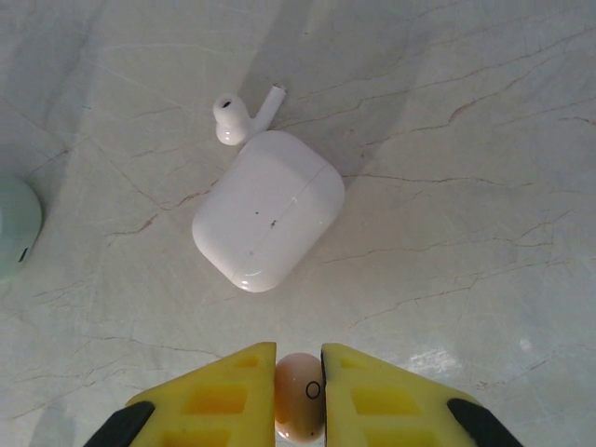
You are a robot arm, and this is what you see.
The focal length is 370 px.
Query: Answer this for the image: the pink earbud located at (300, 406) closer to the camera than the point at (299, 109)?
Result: yes
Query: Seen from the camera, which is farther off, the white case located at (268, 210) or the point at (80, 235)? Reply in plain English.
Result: It's the point at (80, 235).
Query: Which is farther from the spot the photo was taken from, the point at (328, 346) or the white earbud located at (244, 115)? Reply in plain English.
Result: The white earbud located at (244, 115) is more distant.
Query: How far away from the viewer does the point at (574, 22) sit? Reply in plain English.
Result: I'd say 128 mm.
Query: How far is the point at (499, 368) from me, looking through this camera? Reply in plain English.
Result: Around 143 mm.
